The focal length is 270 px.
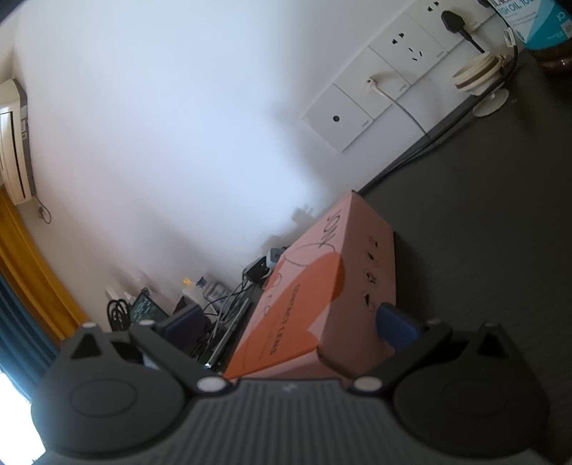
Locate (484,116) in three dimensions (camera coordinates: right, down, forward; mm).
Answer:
(228, -147, 214)

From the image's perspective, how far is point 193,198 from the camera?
632 mm

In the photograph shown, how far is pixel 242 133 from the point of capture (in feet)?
1.558

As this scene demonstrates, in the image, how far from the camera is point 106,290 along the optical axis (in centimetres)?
106.8

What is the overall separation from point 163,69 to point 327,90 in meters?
0.358

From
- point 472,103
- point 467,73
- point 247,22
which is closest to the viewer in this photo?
point 467,73

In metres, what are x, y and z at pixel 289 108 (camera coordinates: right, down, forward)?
(0.006, -0.233, 0.412)

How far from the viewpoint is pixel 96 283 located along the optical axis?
1228 millimetres

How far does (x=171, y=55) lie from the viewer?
1.325ft

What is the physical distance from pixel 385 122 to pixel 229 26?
321 millimetres

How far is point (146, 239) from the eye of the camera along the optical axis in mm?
839

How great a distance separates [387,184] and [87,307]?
1.690 metres

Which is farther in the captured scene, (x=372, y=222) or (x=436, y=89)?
(x=436, y=89)

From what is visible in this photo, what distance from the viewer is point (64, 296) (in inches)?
46.05

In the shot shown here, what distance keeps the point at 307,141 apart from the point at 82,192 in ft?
3.232

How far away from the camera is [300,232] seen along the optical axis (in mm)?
571

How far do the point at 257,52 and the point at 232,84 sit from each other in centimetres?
8.1

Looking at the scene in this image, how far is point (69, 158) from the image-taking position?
757 mm

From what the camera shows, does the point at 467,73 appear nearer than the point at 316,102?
Yes

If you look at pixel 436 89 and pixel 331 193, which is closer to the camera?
pixel 436 89

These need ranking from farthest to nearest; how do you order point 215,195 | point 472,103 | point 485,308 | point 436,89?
point 215,195 > point 436,89 > point 472,103 > point 485,308

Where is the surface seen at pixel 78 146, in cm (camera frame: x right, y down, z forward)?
(-74.7, -35.3, 68.8)

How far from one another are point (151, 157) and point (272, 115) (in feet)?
1.194
